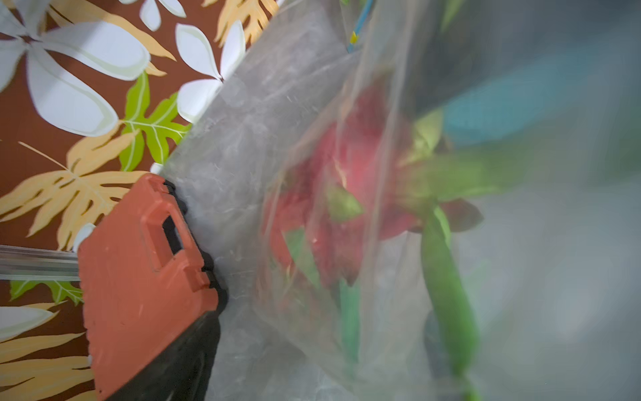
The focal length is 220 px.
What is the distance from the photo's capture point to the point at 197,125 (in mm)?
474

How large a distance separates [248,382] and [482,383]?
11.91 inches

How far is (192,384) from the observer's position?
0.265 feet

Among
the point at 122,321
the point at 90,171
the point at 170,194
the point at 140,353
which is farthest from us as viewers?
the point at 90,171

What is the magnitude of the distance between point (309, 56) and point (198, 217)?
33.7 centimetres

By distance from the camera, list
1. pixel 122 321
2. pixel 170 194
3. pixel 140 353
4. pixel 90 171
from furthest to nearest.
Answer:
pixel 90 171
pixel 170 194
pixel 122 321
pixel 140 353

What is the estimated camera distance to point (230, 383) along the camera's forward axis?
0.286 m

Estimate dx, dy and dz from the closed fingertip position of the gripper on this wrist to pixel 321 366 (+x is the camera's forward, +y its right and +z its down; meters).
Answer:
(0.160, 0.002, 0.128)

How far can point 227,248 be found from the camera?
351 millimetres

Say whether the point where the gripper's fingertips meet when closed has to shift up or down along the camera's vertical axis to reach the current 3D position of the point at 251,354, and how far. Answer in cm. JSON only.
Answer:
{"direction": "down", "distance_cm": 13.7}

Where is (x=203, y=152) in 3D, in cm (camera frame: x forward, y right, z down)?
(44.0, -22.7, -8.4)

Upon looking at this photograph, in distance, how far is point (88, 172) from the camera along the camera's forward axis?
0.421 m

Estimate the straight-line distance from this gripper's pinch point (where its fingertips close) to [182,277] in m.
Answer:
0.269

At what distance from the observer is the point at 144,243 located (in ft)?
1.103

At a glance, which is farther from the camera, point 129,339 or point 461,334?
point 129,339

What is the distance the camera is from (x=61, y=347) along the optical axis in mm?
354

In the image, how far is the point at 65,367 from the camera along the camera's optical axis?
1.106 feet

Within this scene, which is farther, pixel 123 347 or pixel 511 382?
pixel 123 347

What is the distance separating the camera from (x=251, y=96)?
17.28 inches

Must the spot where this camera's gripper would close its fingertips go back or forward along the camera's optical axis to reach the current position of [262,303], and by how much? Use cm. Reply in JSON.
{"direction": "forward", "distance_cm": 20.7}

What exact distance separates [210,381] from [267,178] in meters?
0.273

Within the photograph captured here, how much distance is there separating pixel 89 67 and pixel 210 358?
492 mm

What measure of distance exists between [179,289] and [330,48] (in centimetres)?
42.6

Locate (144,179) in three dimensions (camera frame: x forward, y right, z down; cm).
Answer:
(38.5, -29.9, -3.0)

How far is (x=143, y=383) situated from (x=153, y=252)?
1.075ft

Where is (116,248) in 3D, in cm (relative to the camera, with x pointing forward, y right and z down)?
(35.7, -32.3, 7.4)

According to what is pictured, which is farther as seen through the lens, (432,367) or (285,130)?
(285,130)
